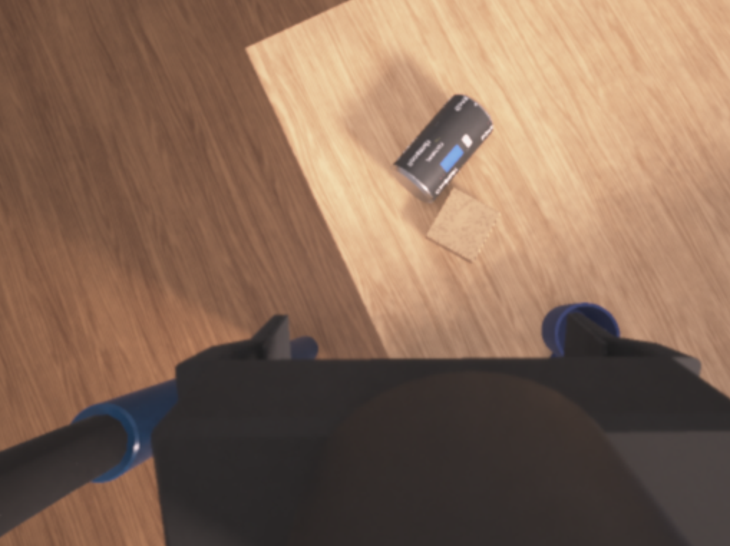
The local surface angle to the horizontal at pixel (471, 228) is 0°.
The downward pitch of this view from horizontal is 82°.
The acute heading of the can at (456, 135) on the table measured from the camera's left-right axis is 49°.
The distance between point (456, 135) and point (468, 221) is 0.101 m.
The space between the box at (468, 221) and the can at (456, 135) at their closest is 0.007 m.
